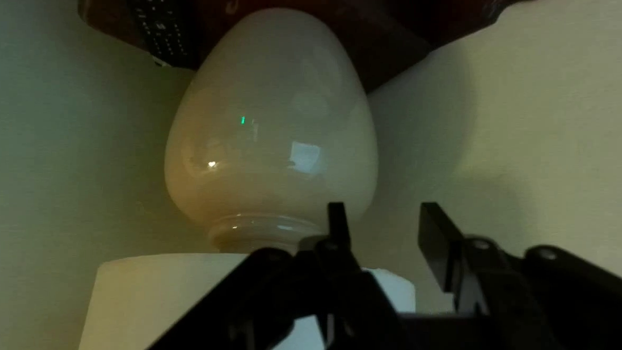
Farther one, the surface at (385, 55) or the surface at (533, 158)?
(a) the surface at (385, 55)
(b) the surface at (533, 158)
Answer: a
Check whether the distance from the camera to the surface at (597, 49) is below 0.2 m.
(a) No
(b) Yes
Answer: a
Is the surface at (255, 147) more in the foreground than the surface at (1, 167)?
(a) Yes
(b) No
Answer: a
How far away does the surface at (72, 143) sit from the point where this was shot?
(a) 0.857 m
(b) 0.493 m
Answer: b
